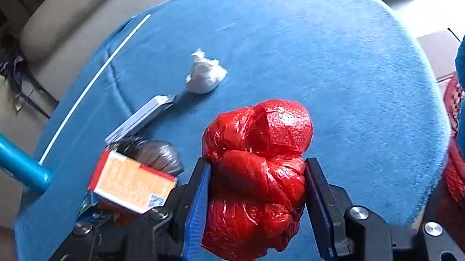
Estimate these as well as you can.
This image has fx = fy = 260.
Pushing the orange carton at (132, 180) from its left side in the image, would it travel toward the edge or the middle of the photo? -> the middle
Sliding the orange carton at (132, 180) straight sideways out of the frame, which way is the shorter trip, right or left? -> left
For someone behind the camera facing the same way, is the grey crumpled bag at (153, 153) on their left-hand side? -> yes
